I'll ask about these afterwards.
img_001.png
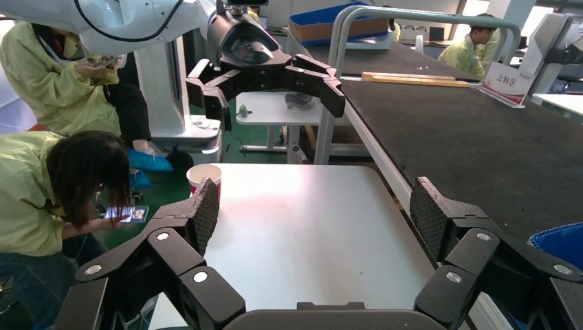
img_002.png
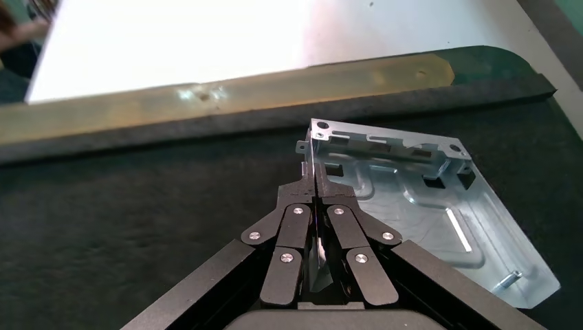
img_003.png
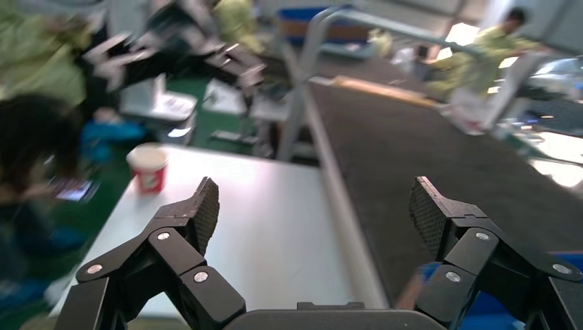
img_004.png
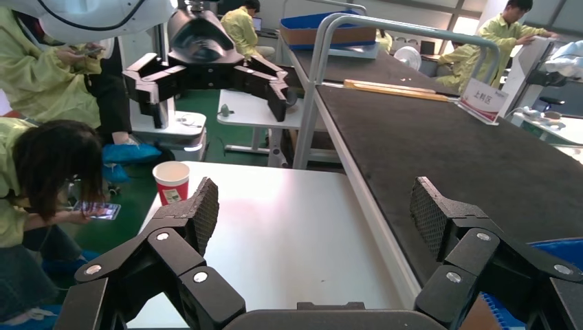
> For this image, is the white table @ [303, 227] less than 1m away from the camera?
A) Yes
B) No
A
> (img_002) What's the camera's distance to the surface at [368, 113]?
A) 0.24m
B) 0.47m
A
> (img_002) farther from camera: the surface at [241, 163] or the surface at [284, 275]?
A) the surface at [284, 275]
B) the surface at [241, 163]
B
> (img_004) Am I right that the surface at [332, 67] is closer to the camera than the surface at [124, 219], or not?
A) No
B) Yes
B
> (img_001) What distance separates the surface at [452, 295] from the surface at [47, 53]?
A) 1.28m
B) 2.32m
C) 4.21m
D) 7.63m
B
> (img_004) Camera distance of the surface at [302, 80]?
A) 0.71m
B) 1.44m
B
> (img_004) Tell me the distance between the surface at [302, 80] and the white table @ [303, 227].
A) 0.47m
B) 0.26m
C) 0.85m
C
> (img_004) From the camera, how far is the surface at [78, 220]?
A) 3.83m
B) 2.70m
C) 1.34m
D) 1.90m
C
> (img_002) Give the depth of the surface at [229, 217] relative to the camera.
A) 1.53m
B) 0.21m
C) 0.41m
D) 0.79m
B
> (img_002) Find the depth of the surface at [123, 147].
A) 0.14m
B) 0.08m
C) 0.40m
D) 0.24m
D
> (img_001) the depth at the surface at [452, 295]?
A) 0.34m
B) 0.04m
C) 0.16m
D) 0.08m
D
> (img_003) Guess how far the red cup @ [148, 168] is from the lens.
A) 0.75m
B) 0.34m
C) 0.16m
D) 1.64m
A
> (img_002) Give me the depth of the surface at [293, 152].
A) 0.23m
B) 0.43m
A
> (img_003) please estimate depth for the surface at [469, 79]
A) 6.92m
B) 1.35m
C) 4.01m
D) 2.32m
B
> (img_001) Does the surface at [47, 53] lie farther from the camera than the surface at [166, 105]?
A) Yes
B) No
B
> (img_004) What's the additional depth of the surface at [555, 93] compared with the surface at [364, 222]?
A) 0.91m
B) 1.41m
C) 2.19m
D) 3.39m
D
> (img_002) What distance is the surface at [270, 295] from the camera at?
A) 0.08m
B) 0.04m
A
